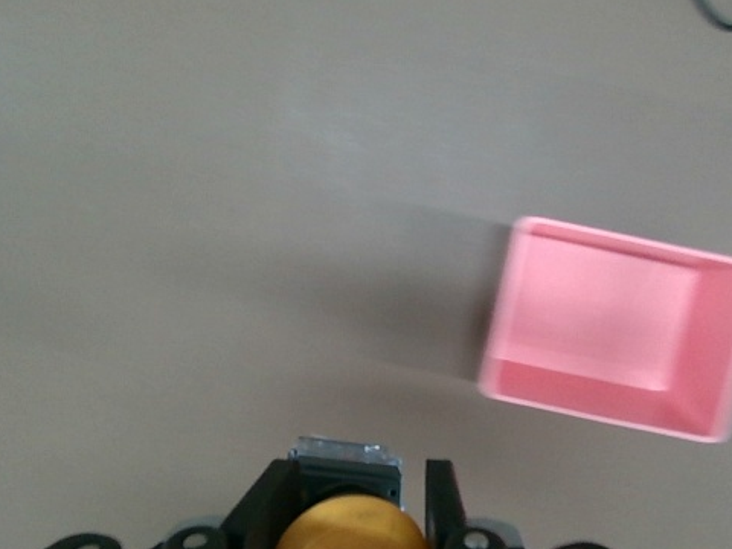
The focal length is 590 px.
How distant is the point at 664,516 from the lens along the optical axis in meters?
0.409

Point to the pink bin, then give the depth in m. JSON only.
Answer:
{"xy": [624, 328], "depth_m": 0.398}

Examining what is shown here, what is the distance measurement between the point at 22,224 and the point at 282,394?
0.222 meters

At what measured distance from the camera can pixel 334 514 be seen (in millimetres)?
139

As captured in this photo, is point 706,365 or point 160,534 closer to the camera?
point 706,365

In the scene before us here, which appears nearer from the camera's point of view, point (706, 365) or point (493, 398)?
point (706, 365)

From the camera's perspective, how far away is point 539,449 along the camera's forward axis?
41.4 cm

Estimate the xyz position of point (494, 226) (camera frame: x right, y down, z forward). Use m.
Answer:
(0.089, -0.033, 0.401)

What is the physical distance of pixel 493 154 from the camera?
0.397m

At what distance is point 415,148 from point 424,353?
142 millimetres

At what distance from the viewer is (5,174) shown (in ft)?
1.416

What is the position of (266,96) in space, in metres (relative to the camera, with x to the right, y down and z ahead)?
(-0.068, -0.121, 0.408)

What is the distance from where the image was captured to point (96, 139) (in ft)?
1.387

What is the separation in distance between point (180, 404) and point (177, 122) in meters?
0.201

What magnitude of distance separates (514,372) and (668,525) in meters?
0.168

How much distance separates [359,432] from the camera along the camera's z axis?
0.425m

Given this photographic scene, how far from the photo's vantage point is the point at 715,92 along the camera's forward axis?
0.378 meters

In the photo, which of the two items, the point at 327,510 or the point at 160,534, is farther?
the point at 160,534
